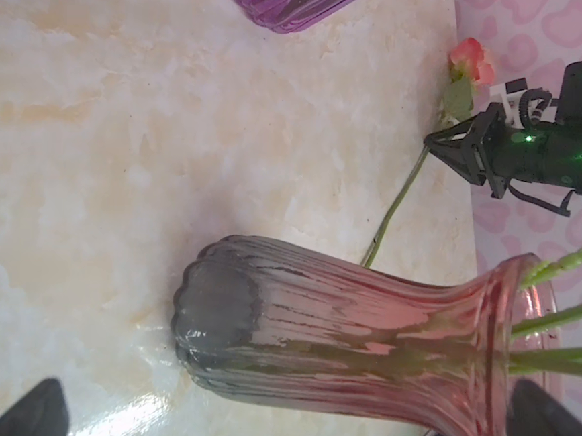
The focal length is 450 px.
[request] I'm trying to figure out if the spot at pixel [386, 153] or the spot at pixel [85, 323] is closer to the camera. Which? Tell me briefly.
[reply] That would be the spot at pixel [85, 323].
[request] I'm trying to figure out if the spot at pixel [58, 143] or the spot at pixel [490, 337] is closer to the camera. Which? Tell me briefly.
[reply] That would be the spot at pixel [490, 337].
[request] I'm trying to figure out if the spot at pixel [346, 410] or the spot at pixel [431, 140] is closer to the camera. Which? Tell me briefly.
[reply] That would be the spot at pixel [346, 410].
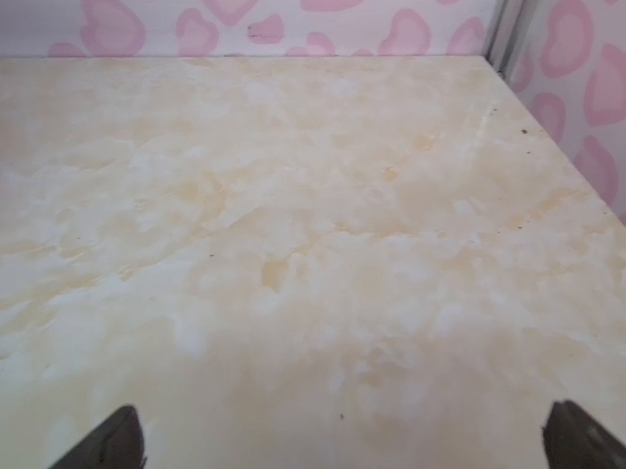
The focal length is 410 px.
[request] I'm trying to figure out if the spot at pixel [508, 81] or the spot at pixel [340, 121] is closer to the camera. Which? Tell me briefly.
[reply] That would be the spot at pixel [340, 121].
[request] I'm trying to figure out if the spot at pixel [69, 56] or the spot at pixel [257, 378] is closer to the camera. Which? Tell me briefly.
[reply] That would be the spot at pixel [257, 378].
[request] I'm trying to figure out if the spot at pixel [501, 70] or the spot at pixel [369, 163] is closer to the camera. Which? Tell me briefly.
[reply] That would be the spot at pixel [369, 163].
